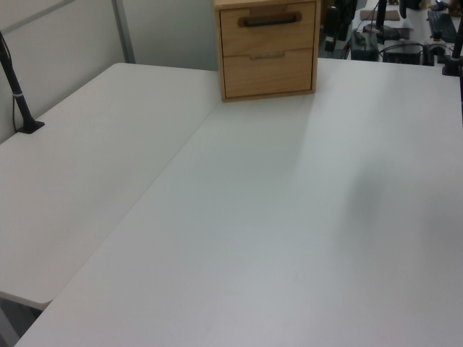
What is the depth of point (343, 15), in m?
0.985
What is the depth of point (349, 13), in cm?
102.1
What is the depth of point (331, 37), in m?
0.999
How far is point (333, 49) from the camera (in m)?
1.020
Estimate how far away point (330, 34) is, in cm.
97.9
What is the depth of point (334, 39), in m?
1.006
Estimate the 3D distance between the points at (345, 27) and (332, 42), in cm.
9.3
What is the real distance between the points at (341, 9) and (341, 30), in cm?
10.8
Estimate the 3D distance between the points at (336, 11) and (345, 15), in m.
0.048
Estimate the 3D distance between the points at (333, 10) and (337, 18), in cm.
1.9
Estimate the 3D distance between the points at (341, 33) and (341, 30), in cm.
0.9
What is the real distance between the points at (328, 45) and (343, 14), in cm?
7.1
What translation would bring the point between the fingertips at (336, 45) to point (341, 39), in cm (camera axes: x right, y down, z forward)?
1.9, -2.2, 2.7
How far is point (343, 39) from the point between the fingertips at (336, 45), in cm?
4.0
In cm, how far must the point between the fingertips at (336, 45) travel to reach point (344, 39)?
4.0
